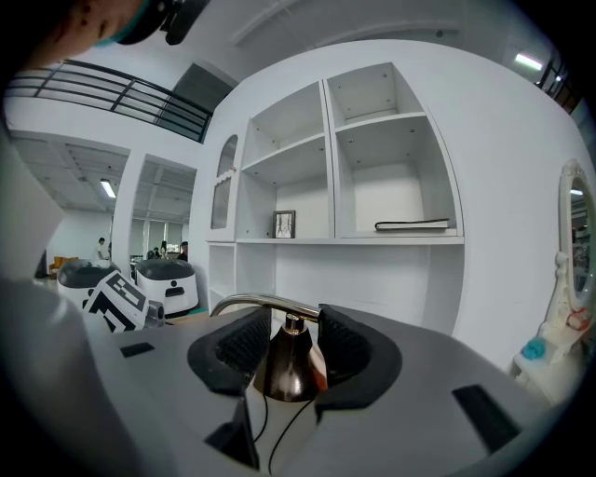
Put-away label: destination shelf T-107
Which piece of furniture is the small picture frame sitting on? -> It is sitting on the white shelving unit.
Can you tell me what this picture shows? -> A wide-angle view from a robot gripper shows a shiny metal object between its dark jaws, in front of a mostly empty white shelving unit.
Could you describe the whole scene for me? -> The view is a fisheye shot of a bright indoor space with white walls and a large white shelving unit holding just a few things. A gripper with black jaws is in the foreground, and an ornate white mirror stands on the right. On the left, there are rounded white and black machines, a few people further back and a dark railing on an upper level.
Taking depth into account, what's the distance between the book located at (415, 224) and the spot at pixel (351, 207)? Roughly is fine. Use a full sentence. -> The direct distance between the book located at (415, 224) and the spot at pixel (351, 207) works out to 0.24 meters.
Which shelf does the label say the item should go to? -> Shelf T-107
